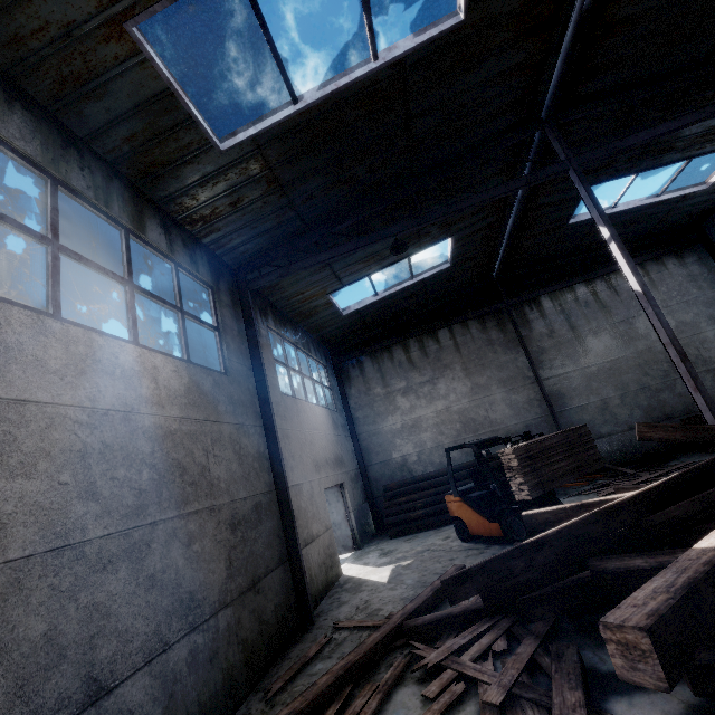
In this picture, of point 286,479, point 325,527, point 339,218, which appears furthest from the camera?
point 325,527

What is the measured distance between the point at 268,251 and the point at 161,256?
298cm

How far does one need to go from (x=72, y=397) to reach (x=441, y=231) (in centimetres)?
1004

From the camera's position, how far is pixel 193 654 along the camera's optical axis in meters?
4.22

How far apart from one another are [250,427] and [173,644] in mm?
3708

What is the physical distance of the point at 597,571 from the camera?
359cm

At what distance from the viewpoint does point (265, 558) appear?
6.27 m

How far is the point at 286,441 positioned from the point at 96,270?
5.38 meters

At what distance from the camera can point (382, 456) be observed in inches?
593

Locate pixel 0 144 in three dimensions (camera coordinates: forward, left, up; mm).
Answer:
(3979, 3972, 2368)

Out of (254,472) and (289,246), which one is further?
(289,246)

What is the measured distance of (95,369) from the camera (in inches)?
164

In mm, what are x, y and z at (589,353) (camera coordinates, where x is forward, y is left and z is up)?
(14234, -9230, 156)

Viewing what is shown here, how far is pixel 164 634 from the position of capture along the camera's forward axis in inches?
155

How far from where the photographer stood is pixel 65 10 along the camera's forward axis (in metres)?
3.99

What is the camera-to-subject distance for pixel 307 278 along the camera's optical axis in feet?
34.7

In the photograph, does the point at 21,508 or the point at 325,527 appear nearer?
the point at 21,508

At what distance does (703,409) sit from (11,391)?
31.5ft

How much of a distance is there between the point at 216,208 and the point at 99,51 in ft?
9.38

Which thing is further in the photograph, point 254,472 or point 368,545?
point 368,545

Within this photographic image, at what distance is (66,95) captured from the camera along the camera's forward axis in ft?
15.3

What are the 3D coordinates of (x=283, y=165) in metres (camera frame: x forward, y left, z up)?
(6.81, 1.41, 3.65)

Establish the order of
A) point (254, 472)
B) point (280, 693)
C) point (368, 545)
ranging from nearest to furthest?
point (280, 693) → point (254, 472) → point (368, 545)
